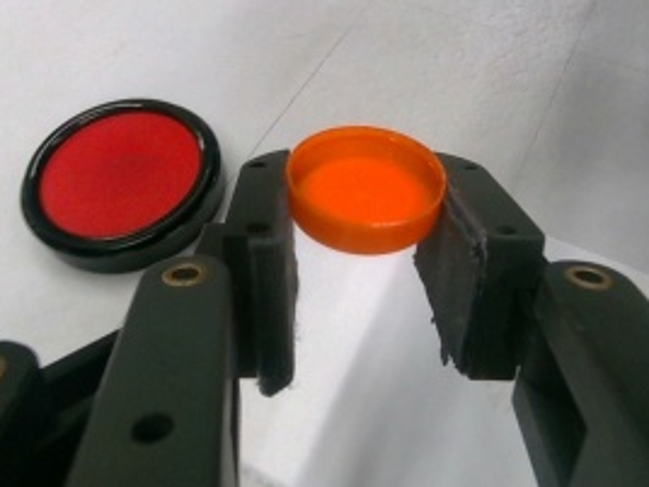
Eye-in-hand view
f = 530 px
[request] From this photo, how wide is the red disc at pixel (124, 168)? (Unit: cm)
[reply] It's about 5.5 centimeters across.
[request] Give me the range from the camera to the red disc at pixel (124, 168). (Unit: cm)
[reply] Its depth is about 18.2 centimeters.
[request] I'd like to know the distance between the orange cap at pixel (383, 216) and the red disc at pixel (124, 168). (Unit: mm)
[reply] About 132 millimeters apart.
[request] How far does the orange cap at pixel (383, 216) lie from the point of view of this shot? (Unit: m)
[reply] I'd say 0.078 meters.
